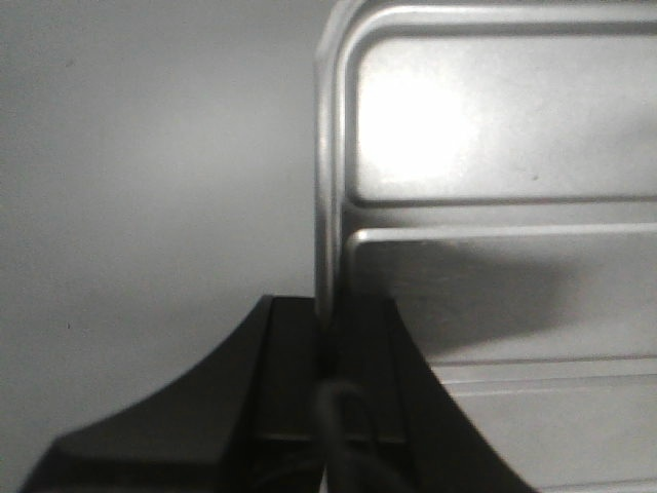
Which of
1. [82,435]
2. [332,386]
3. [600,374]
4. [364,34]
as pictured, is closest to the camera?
[82,435]

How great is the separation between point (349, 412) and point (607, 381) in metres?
0.099

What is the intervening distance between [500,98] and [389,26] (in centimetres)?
3.0

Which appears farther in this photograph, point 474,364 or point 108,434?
point 474,364

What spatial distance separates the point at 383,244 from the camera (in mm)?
119

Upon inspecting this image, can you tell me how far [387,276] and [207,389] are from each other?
2.23 inches

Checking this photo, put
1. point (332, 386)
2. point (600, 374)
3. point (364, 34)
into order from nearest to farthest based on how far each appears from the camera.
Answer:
point (332, 386) < point (364, 34) < point (600, 374)

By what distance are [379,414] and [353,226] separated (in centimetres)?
5.0

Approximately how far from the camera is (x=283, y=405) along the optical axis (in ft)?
0.276

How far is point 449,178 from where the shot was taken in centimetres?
11.9

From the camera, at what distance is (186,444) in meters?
0.061

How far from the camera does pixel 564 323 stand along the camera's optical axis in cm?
13.2

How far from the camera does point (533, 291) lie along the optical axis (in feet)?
0.413

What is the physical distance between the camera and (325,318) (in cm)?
11.0

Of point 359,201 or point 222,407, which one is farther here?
point 359,201

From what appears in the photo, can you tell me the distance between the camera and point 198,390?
0.252 ft

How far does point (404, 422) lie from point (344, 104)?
0.070 meters

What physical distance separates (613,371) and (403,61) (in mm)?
102

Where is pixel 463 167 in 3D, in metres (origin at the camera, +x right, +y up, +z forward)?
(0.034, 0.013, 0.119)

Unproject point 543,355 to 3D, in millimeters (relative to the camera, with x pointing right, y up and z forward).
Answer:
(60, -35, 135)

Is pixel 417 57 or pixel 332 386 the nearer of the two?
pixel 332 386

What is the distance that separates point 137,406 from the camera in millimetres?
71

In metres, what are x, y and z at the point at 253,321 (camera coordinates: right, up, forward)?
(-0.013, -0.020, 0.104)
